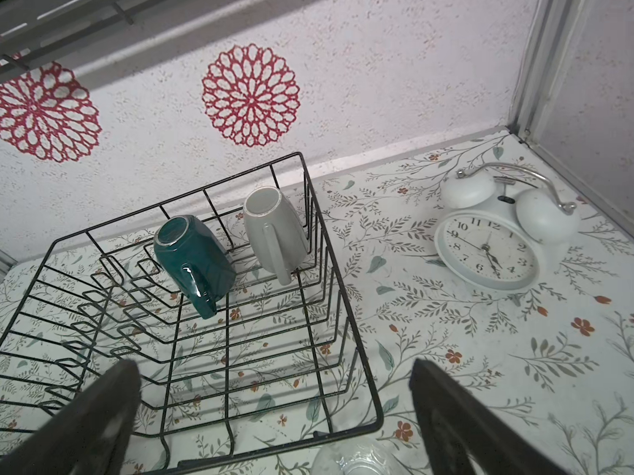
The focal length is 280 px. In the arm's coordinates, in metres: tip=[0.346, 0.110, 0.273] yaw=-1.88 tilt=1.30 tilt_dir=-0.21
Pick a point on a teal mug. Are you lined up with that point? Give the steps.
Teal mug: pixel (194, 262)
Spot straight below the gripper: below the picture
Offset right in the picture ≈ -0.169 m
Offset up in the picture ≈ 0.201 m
Picture right, in the arm's axes = (cos(yaw), sin(yaw)) = (cos(-1.88), sin(-1.88)) = (-0.304, -0.953)
Picture up, in the arm's axes = (-sin(yaw), cos(yaw)) = (0.953, -0.304)
Move = offset right × picture right + offset up × picture up = -0.169 × (-0.304, -0.953) + 0.201 × (0.953, -0.304) = (0.243, 0.100) m
Target = tip + move = (0.346, 0.110) + (0.243, 0.100) = (0.589, 0.210) m
Length of the move = √(0.243² + 0.100²) = 0.263 m
Lined up (within 0.02 m)? 0.263 ≥ 0.02, so no
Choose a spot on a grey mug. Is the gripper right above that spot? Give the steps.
Grey mug: pixel (275, 233)
Spot straight below the gripper: below the picture
Offset right in the picture ≈ -0.056 m
Offset up in the picture ≈ 0.214 m
Picture right, in the arm's axes = (cos(yaw), sin(yaw)) = (cos(-1.88), sin(-1.88)) = (-0.304, -0.953)
Picture up, in the arm's axes = (-sin(yaw), cos(yaw)) = (0.953, -0.304)
Move = offset right × picture right + offset up × picture up = -0.056 × (-0.304, -0.953) + 0.214 × (0.953, -0.304) = (0.221, -0.012) m
Target = tip + move = (0.346, 0.110) + (0.221, -0.012) = (0.567, 0.098) m
Length of the move = √(0.221² + (-0.012)²) = 0.221 m
Lined up (within 0.02 m)? 0.221 ≥ 0.02, so no
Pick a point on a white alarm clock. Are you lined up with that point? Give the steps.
White alarm clock: pixel (489, 248)
Spot straight below the gripper: below the picture
Offset right in the picture ≈ 0.172 m
Offset up in the picture ≈ 0.168 m
Picture right, in the arm's axes = (cos(yaw), sin(yaw)) = (cos(-1.88), sin(-1.88)) = (-0.304, -0.953)
Picture up, in the arm's axes = (-sin(yaw), cos(yaw)) = (0.953, -0.304)
Move = offset right × picture right + offset up × picture up = 0.172 × (-0.304, -0.953) + 0.168 × (0.953, -0.304) = (0.108, -0.215) m
Target = tip + move = (0.346, 0.110) + (0.108, -0.215) = (0.454, -0.105) m
Length of the move = √(0.108² + (-0.215)²) = 0.241 m
Lined up (within 0.02 m)? 0.241 ≥ 0.02, so no
